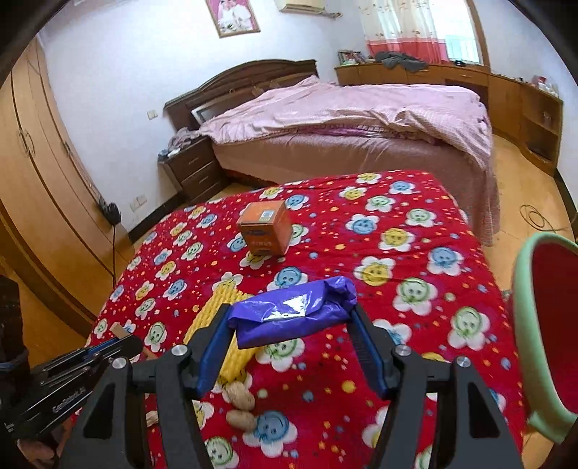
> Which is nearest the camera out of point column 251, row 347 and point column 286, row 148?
Point column 251, row 347.
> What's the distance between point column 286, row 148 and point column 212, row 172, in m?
0.946 m.
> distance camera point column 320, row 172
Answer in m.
0.999 m.
